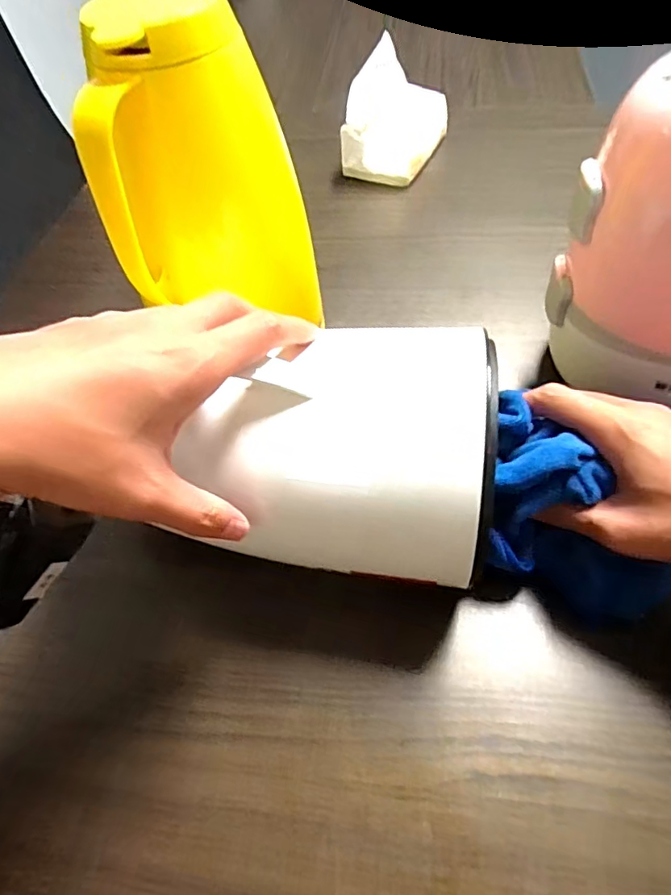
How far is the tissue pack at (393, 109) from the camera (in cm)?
67.5
